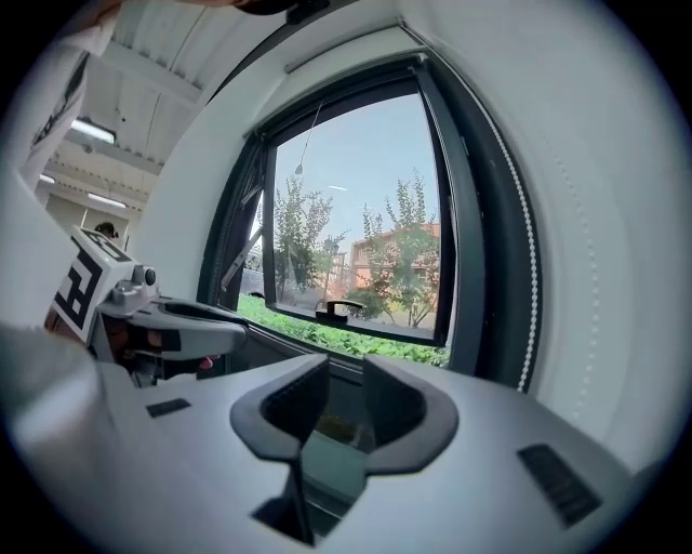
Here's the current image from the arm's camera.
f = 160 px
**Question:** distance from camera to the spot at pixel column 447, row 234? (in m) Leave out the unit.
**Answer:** 0.332

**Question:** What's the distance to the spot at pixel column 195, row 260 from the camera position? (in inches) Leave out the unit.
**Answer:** 16.9

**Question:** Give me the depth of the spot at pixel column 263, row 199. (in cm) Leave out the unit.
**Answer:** 62.7

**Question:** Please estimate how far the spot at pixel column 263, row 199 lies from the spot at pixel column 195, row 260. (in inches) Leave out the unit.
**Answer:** 14.5

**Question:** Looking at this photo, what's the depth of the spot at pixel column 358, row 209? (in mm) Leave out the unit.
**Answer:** 466

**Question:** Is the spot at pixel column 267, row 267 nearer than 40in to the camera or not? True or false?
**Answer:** True.

